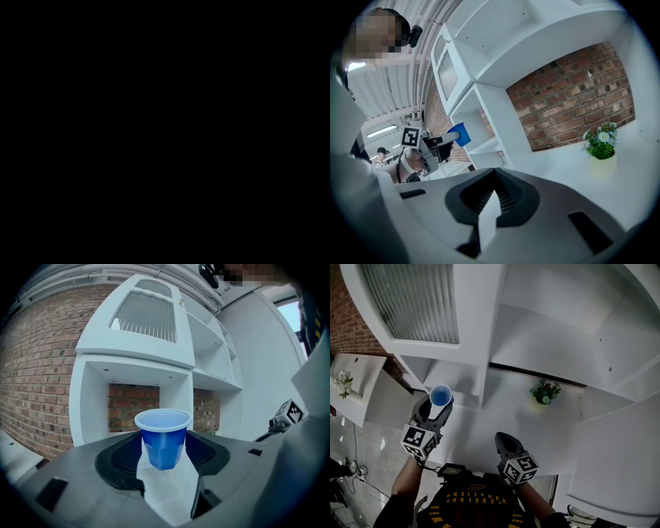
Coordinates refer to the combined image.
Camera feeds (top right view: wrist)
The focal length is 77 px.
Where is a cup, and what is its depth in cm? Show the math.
Location: (461, 134)
Edges: (454, 125), (466, 144)
Span in pixels = √((466 - 454)² + (144 - 125)²) = 22 px
Real span ≈ 8.0 cm
Depth = focal length · real span / span in pixels = 77 · 8.0 / 22 = 28.0 cm
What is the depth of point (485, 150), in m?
0.330
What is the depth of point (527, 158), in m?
0.363
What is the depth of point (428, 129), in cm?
239.9
